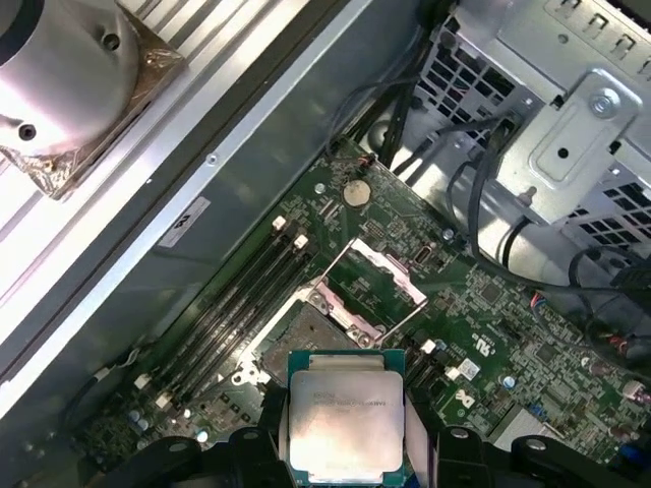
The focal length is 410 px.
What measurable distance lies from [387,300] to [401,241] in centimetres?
4.5

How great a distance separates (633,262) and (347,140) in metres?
0.223

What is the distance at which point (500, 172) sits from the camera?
8.62 inches

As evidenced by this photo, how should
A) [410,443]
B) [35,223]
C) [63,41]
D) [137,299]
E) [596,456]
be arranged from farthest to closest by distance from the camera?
[35,223], [596,456], [63,41], [137,299], [410,443]

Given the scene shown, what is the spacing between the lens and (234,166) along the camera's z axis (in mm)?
165

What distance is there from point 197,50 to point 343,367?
0.303 meters

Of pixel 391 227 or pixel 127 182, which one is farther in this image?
pixel 127 182

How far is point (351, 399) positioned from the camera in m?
0.152

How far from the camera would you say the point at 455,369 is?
271 millimetres

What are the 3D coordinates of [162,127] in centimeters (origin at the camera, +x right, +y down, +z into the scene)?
(-13.4, -10.1, 33.5)

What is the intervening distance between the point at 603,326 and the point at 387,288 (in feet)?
0.542

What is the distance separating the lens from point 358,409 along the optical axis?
0.152 m

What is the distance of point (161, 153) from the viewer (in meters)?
0.334

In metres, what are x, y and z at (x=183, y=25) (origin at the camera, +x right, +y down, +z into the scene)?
(-0.119, -0.191, 0.342)

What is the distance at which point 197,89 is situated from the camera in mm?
337

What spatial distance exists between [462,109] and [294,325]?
0.197 meters

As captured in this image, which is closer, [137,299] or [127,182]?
[137,299]

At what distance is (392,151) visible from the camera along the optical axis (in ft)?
1.027

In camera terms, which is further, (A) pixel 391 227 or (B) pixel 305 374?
(A) pixel 391 227

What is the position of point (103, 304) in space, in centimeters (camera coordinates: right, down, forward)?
(-8.4, 2.1, 15.4)

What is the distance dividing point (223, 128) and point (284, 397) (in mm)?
103

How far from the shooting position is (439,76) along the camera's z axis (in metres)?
0.274

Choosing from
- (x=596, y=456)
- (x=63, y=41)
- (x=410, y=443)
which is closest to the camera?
(x=410, y=443)
